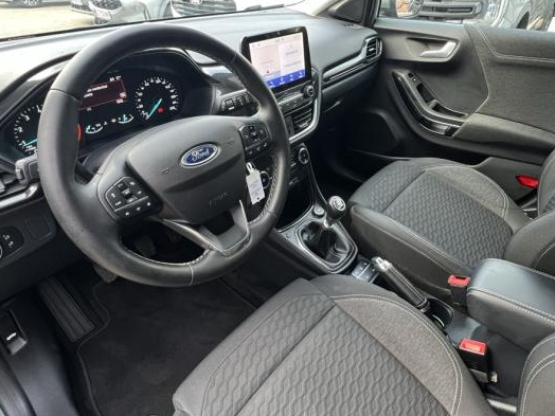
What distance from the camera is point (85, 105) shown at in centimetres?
107

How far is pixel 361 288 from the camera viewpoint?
45.3 inches

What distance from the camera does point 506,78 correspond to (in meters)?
1.84

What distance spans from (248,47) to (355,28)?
90 centimetres

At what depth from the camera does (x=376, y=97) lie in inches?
87.7

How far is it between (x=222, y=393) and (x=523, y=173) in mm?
1610

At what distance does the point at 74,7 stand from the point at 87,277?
885 millimetres

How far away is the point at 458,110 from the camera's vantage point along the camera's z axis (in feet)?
6.64

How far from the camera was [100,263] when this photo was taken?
821 millimetres

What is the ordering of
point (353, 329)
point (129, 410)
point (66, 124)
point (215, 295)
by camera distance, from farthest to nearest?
point (215, 295) > point (129, 410) > point (353, 329) > point (66, 124)

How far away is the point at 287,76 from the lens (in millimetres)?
1511

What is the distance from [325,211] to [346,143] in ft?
2.48

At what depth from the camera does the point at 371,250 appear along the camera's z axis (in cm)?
155

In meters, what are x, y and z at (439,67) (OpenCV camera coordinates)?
(0.76, -0.67, 1.98)

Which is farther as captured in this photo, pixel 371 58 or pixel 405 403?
pixel 371 58

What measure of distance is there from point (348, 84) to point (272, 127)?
97 cm

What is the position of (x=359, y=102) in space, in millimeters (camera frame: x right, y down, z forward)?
(436, -560, 2248)

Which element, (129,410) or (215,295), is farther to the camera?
(215,295)

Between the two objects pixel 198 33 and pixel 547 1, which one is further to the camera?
pixel 547 1

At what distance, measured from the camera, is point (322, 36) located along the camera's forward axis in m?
1.84

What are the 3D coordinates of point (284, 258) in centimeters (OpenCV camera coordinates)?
(3, 17, 153)

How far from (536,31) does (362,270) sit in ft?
4.26

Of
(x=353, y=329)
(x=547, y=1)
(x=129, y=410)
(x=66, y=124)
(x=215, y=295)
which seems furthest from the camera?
(x=547, y=1)
